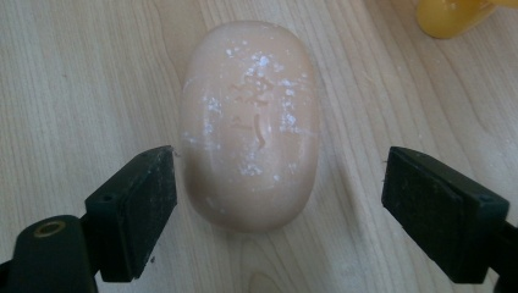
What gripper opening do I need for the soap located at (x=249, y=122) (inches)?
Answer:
About 2.1in.
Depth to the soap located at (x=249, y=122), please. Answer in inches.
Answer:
Roughly 3.9in from the viewpoint.
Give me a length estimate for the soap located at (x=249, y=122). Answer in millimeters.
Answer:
Probably 79mm.
